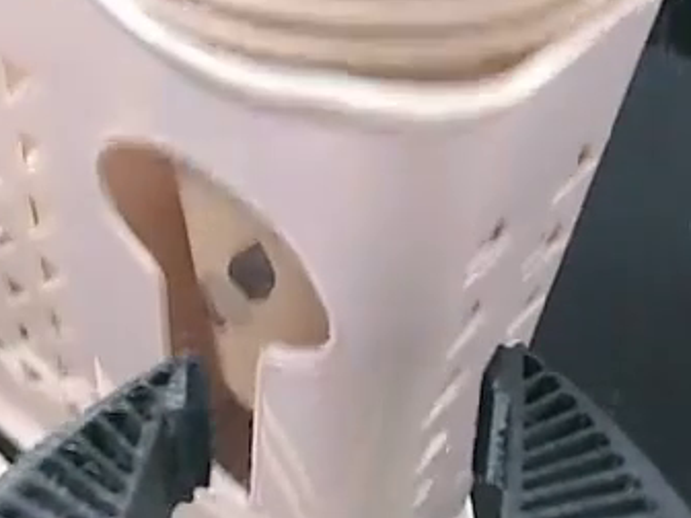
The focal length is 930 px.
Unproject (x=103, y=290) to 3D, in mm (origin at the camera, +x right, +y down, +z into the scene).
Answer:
(-49, 7, 188)

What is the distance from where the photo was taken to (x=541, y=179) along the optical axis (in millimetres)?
144

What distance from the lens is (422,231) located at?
0.422 feet

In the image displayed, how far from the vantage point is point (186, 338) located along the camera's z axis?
18.8 cm

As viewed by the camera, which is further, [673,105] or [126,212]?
[673,105]

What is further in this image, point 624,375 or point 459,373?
point 624,375

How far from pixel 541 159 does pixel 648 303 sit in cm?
17.7

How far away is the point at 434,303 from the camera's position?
14.2 cm

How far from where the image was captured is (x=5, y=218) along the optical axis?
0.639 ft

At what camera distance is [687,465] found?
26.2cm

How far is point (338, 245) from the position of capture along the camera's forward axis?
13.1 cm

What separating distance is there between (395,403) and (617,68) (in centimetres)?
6.4

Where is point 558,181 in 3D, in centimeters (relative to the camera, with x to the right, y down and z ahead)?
(3.4, -1.2, 15.2)

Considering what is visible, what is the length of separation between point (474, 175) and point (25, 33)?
0.259 ft

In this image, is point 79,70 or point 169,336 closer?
point 79,70

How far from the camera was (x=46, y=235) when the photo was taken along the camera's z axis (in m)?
0.189

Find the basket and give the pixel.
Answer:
(303, 262)

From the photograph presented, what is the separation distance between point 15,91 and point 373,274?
77 mm
